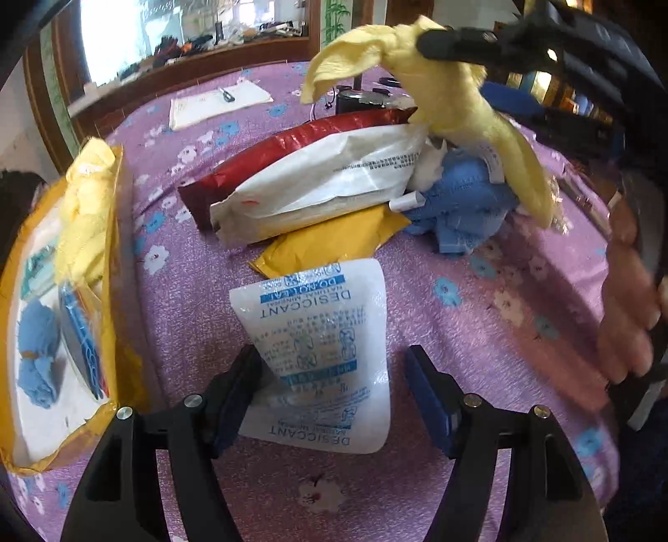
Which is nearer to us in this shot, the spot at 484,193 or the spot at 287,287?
The spot at 287,287
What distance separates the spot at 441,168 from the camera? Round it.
Approximately 13cm
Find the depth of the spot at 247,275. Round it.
Approximately 15cm
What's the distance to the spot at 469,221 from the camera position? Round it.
Approximately 14cm
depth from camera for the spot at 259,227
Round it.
Approximately 13cm
